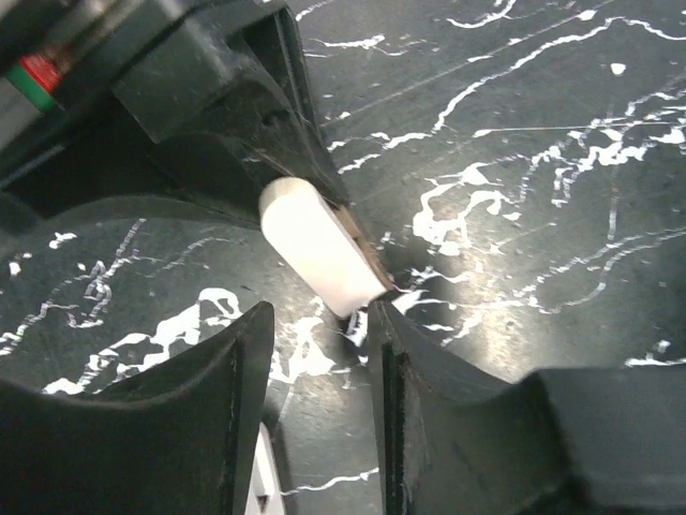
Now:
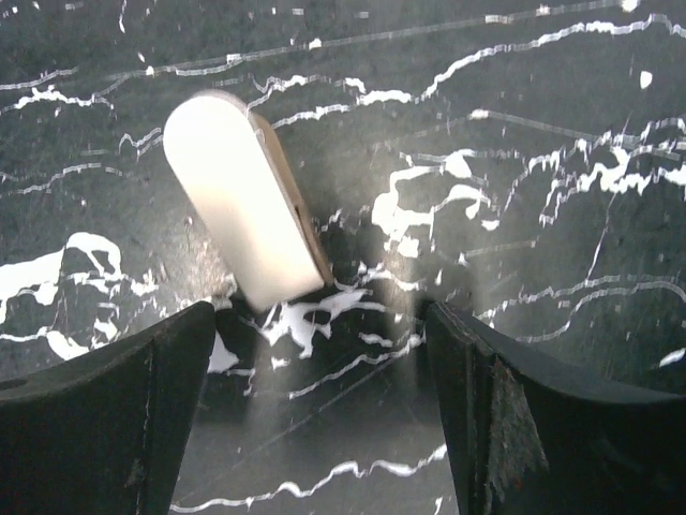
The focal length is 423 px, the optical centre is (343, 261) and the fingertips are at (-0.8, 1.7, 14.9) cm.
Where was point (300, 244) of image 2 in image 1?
[362, 264]
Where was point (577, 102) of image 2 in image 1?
[562, 102]
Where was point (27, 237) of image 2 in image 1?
[173, 299]
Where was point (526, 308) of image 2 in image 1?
[561, 278]
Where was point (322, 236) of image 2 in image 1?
[379, 254]
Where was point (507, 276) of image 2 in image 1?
[537, 255]
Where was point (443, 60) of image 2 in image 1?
[443, 101]
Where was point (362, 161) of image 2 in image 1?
[398, 191]
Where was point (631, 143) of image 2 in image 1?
[619, 122]
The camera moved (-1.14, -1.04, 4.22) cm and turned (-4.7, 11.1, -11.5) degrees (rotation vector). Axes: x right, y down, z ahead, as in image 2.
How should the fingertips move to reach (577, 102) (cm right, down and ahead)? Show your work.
In image 1: (562, 102)
Lens distortion: small
Without the rotation = (562, 102) rotated by (4.7, -11.1, 11.5) degrees = (500, 114)
Parallax in x = 500 − 577 = -77 px
Pixels from centre = 500 − 343 = 157 px
Depth = (focal length × move right − pixels from centre × move ahead) ÷ parallax = (423 × (-1.14) − 157 × 4.22) ÷ (-77) = (-482.22 − 662.54) ÷ (-77) = -1144.76 ÷ (-77) = 14.9 cm
Right of the camera = (x − centre x) × depth ÷ focal length = (577 − 343) × 14.9 ÷ 423 = 8.2 cm
Down from the camera = (y − centre y) × depth ÷ focal length = (102 − 261) × 14.9 ÷ 423 = -5.6 cm
From the fingertips = (right, down, depth) − fingertips = (8.2, -5.6, 14.9) − (-0.8, 1.7, 14.9) = (9.0, -7.3, 0.0) cm
Between the fingers? no
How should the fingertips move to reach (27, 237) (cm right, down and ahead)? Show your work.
In image 1: (173, 299)
Lens distortion: too large to triangulate
Estimated depth ≈ 15.1 cm
Right of the camera ≈ -11.5 cm
Down from the camera ≈ -0.9 cm
From the fingertips = (right, down, depth) − fingertips = (-11.5, -0.9, 15.1) − (-0.8, 1.7, 14.9) = (-10.7, -2.6, 0.2) cm
Between the fingers? no
